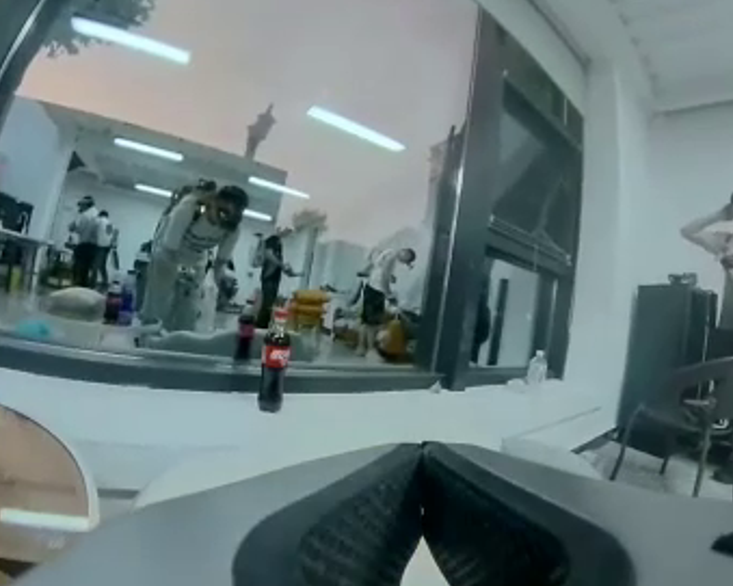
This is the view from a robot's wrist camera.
### What's the z-distance of the surface at <593, 262> from the camera? Use a full sentence.
The surface at <593, 262> appears at a camera distance of 1.67m.

### does the camera sit more than 2m from the surface at <316, 303>
Answer yes or no.
no

### From the camera, how far is the surface at <487, 178>? Use a full sentence.
Relative to the camera, the surface at <487, 178> sits at a depth of 1.30m.

### Find the distance between the surface at <658, 344> and the surface at <593, 262>. Use a full sentence.
distance from the surface at <658, 344> to the surface at <593, 262> is roughly 0.74m

### Is the distance from the camera to the surface at <502, 20> smaller than the distance from the camera to the surface at <658, 344>? Answer yes or no.
yes

